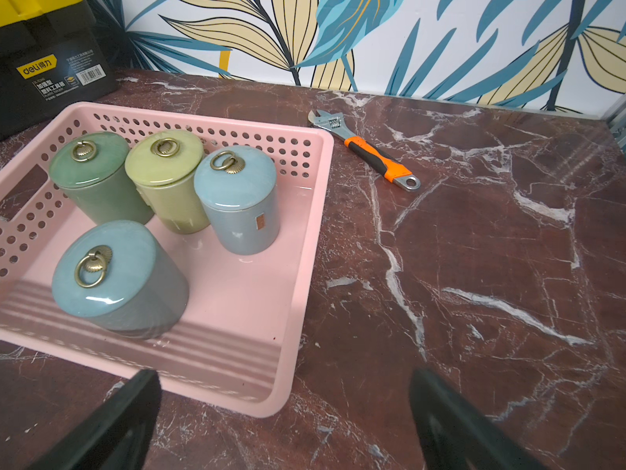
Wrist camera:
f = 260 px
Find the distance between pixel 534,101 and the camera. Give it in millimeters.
Around 493 mm.
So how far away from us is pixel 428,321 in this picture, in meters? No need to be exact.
It's about 0.28 m away.
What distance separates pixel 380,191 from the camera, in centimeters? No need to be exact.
36 cm or so.
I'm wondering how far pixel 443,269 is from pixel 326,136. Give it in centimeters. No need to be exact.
roughly 19 cm
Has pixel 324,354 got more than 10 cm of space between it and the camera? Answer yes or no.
yes
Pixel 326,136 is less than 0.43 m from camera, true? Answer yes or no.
yes
